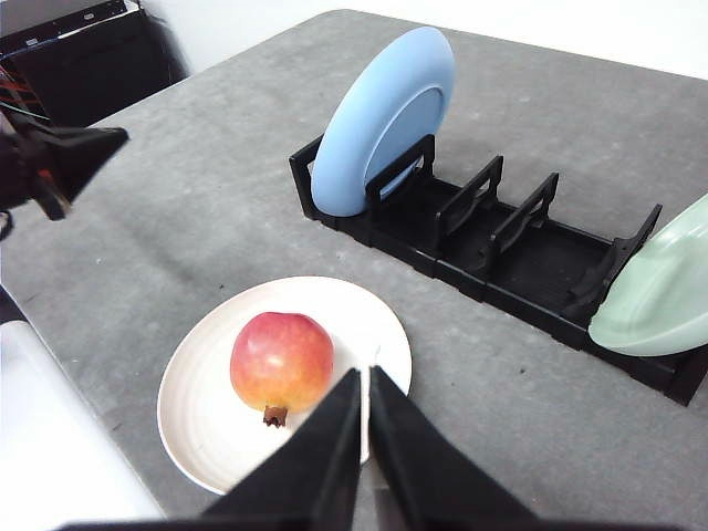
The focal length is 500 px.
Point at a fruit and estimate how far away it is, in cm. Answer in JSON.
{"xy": [283, 351], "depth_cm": 36.1}
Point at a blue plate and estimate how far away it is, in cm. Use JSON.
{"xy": [394, 104], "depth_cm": 41.5}
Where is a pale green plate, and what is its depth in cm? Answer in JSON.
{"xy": [653, 314], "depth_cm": 38.2}
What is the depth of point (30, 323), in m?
0.51
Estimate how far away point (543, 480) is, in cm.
33.7
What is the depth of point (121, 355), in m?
0.46
